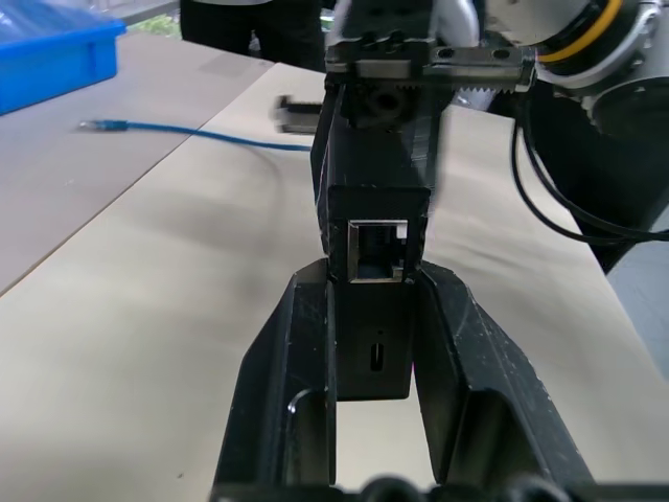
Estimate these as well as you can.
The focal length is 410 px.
### Camera-wise, the spot at [637, 365] or the spot at [592, 268], which is closer?
The spot at [637, 365]

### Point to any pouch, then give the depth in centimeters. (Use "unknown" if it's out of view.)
unknown

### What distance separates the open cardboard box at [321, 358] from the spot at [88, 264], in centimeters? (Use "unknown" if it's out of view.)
unknown

### Please tell me the depth of the spot at [441, 323] as seen from the camera. Measure in centimeters.
Around 7.1 centimeters

